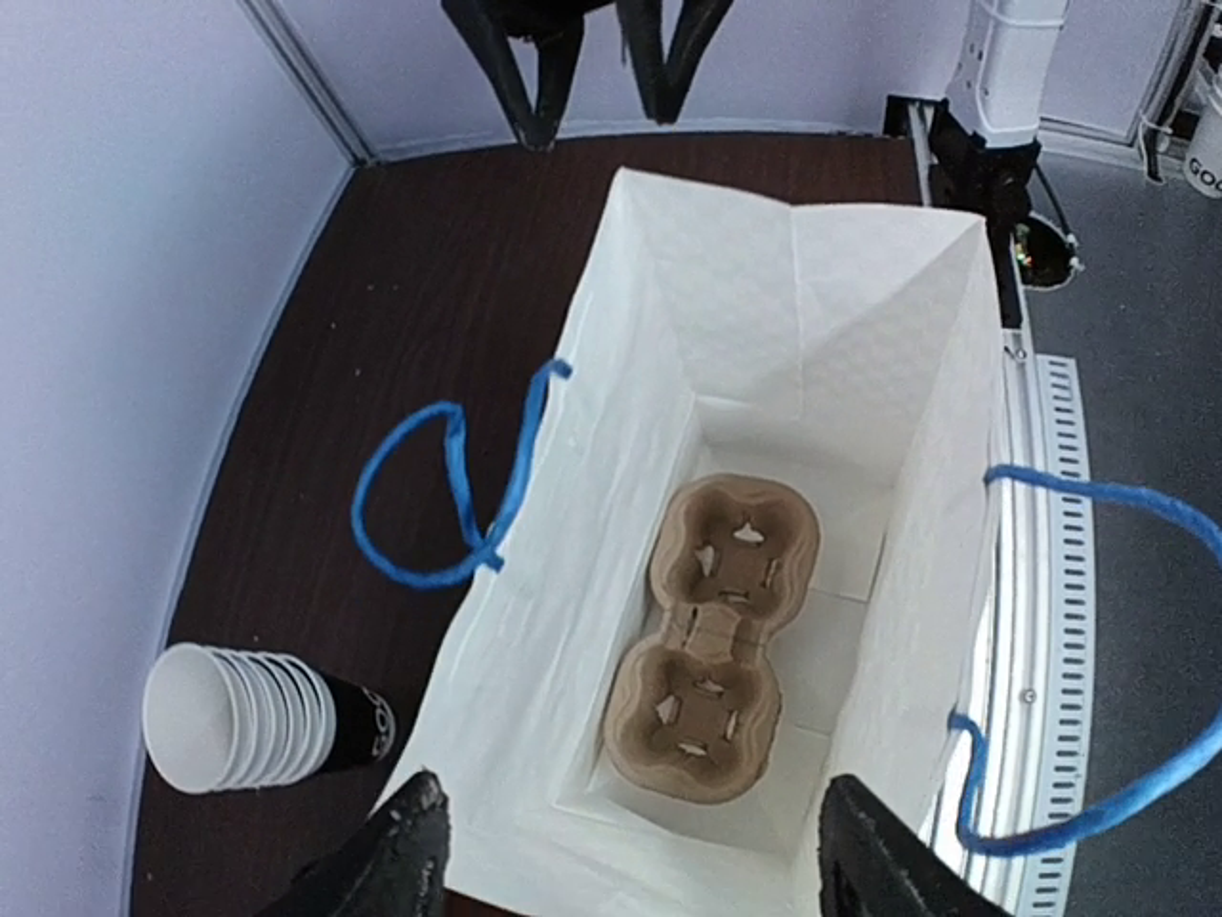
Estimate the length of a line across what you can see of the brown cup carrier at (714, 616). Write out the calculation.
Actual size ≈ 21.6 cm
Edge pixels: (672, 798), (747, 476)
Size in pixels = √((747 − 672)² + (798 − 476)²) = 331 px
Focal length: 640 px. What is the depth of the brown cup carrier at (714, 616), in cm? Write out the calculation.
Depth = focal length × actual size ÷ size in pixels = 640 × 21.6 ÷ 331 = 41.8 cm
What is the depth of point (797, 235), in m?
0.240
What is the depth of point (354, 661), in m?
0.493
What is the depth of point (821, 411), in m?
0.393
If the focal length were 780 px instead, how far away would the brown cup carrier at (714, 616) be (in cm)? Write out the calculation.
Depth = focal length × actual size ÷ size in pixels = 780 × 21.6 ÷ 331 = 50.9 cm
